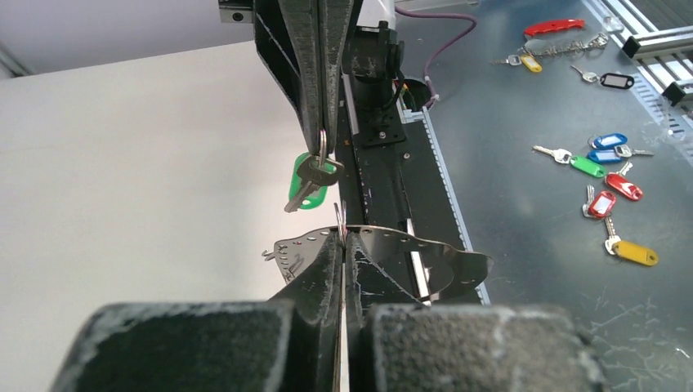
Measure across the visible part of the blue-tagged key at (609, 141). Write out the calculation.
Real size ≈ 5.4 cm
Edges: (591, 145), (626, 138)
Size in pixels = √((626 − 591)² + (145 − 138)²) = 36 px
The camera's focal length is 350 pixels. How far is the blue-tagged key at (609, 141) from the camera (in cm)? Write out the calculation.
Distance from the camera = focal length × real size ÷ size in pixels = 350 × 5.4 ÷ 36 = 52.5 cm
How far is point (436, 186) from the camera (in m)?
0.510
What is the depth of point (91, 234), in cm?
52.7
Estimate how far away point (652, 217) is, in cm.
45.4
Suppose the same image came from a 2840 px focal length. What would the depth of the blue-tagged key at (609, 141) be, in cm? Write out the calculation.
Distance from the camera = focal length × real size ÷ size in pixels = 2840 × 5.4 ÷ 36 = 426.0 cm
